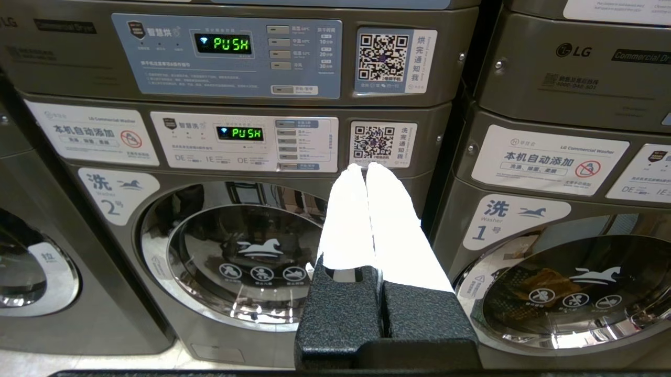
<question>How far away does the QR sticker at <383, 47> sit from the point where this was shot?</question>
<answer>In this image, the depth of the QR sticker at <383, 47> is roughly 44.1 centimetres.</answer>
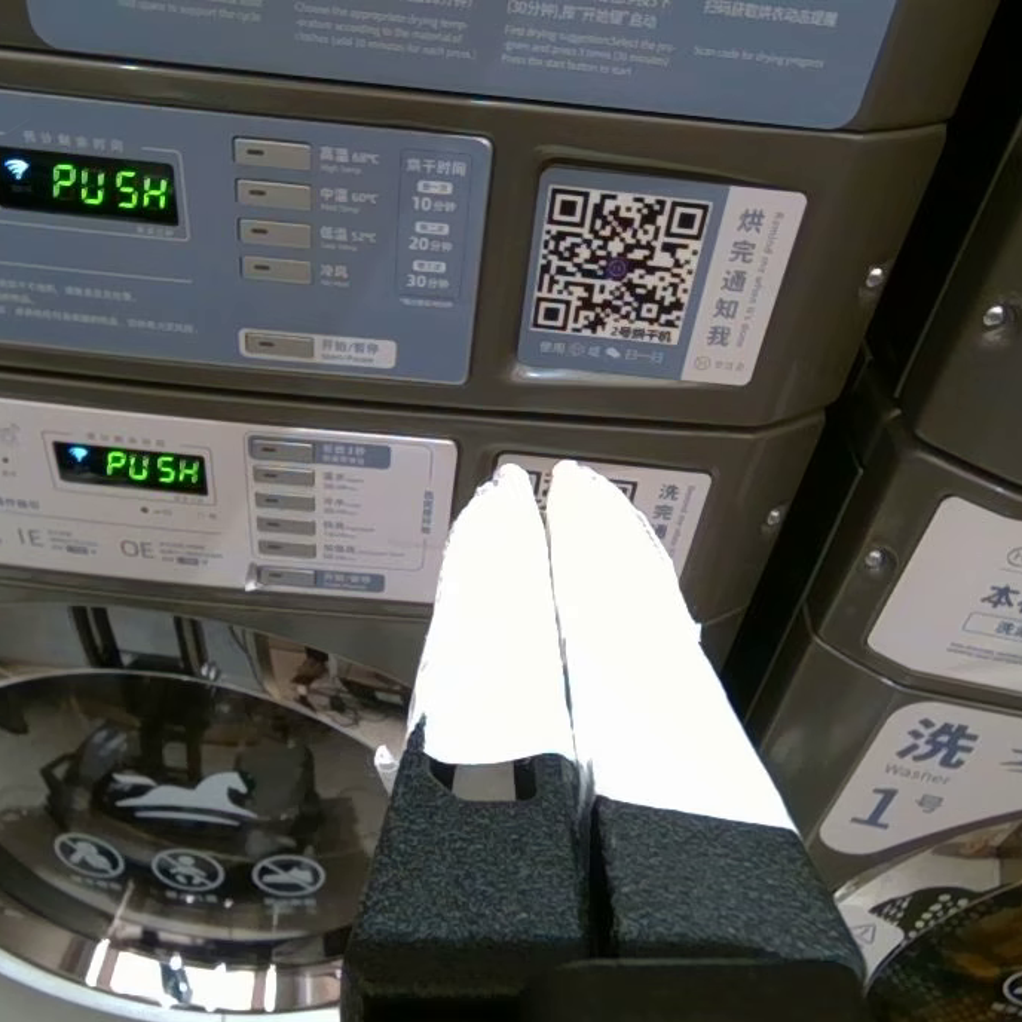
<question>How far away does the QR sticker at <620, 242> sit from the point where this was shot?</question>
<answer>In this image, the depth of the QR sticker at <620, 242> is roughly 37.6 centimetres.</answer>
